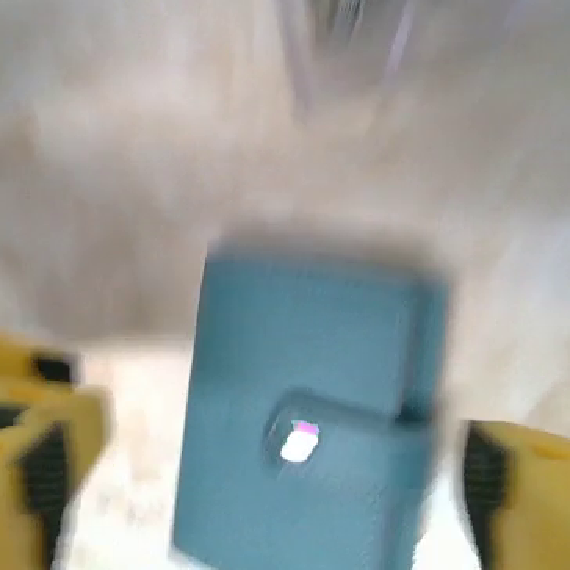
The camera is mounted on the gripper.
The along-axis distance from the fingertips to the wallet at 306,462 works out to 7.3 cm.
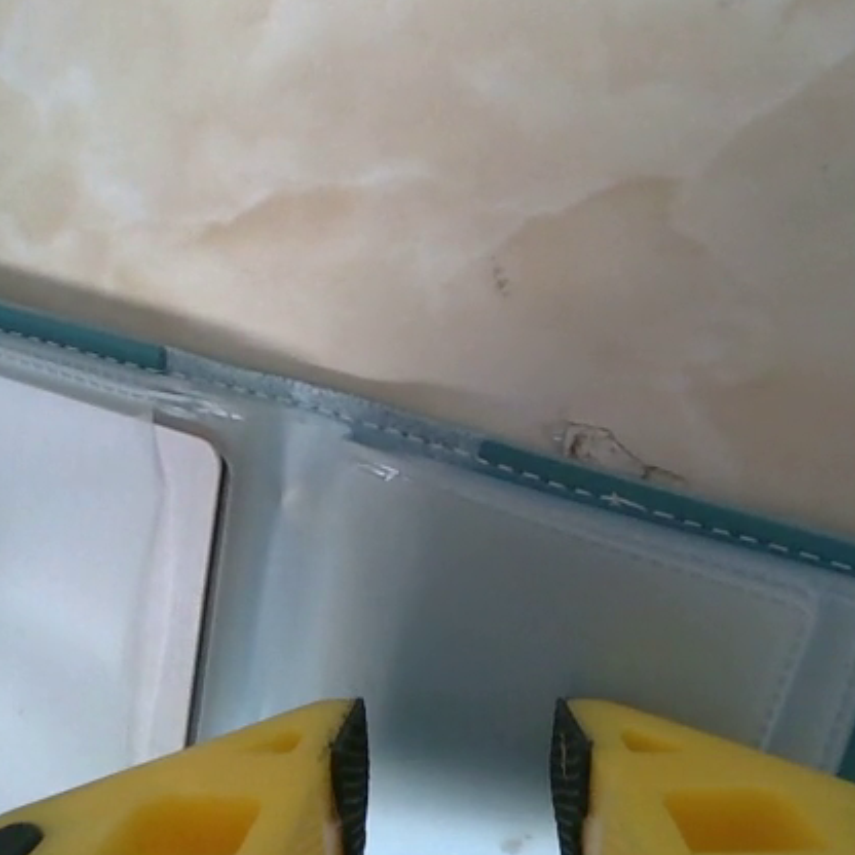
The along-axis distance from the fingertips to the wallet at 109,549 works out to 1.8 cm.
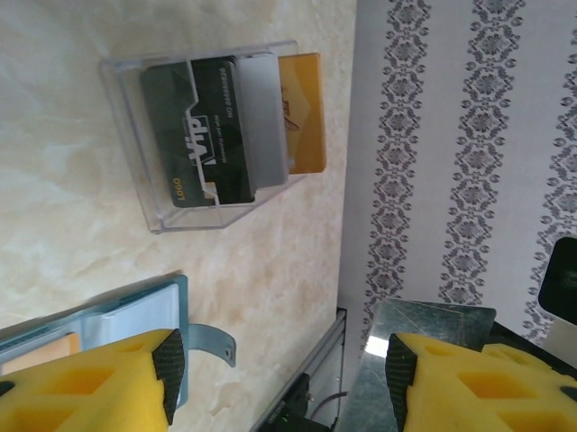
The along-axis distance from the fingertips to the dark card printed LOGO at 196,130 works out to 14.4 cm.
